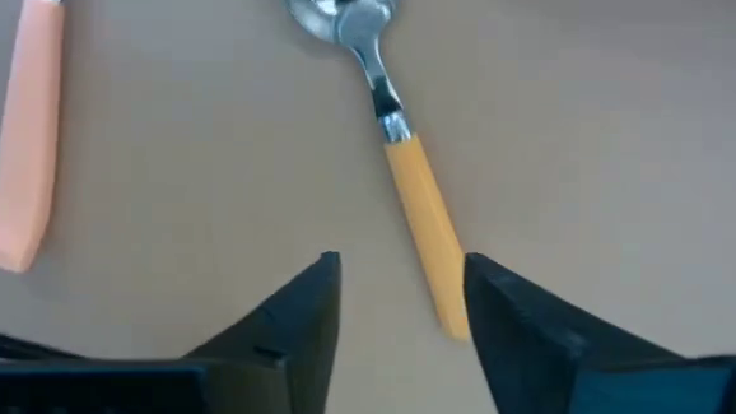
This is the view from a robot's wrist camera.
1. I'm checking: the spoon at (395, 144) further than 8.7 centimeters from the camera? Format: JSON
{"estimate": true}
